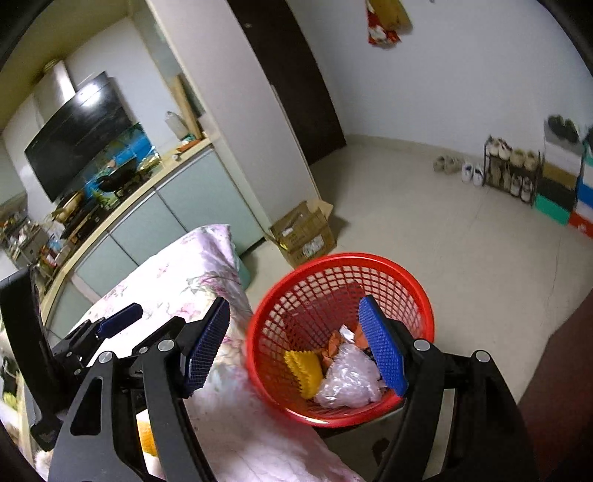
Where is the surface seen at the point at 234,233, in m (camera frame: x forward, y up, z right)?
(1.388, 0.062, -0.370)

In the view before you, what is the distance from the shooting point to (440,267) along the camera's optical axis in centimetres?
89.4

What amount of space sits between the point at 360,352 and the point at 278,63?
2175mm

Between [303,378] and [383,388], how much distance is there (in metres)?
0.099

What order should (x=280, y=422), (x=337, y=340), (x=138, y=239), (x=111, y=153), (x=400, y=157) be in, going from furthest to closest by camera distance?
(x=400, y=157), (x=111, y=153), (x=138, y=239), (x=337, y=340), (x=280, y=422)

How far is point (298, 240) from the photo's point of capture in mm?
1104

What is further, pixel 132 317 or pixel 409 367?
pixel 132 317

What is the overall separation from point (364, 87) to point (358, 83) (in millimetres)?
70

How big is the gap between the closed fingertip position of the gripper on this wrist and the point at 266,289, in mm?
1124

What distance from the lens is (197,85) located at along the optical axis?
0.704 metres

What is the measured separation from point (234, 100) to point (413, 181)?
4.096 feet

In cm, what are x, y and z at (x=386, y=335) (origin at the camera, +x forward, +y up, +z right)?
(8.2, -3.7, 3.7)

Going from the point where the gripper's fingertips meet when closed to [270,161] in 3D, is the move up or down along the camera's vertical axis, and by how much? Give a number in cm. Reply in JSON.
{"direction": "up", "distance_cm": 42.1}

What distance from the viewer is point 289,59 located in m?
1.575

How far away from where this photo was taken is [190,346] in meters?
0.074

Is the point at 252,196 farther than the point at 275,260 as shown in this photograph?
No

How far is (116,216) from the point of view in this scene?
36.88 inches

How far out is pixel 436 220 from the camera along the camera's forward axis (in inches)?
42.88

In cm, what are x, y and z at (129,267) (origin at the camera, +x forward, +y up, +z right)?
(106.5, -13.8, -95.6)

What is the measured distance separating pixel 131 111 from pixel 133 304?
1.679 metres

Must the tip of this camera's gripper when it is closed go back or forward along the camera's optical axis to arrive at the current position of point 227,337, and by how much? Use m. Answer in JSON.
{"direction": "forward", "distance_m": 0.122}

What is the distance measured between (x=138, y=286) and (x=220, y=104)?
778 millimetres

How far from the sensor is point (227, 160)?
3.441ft

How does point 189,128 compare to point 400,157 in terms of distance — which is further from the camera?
point 400,157

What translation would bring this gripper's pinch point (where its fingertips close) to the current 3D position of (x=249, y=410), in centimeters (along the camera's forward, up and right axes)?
(4.3, -12.2, -4.3)

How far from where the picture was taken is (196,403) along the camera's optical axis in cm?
18.5

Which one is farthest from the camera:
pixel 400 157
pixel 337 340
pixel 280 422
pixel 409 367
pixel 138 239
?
pixel 400 157
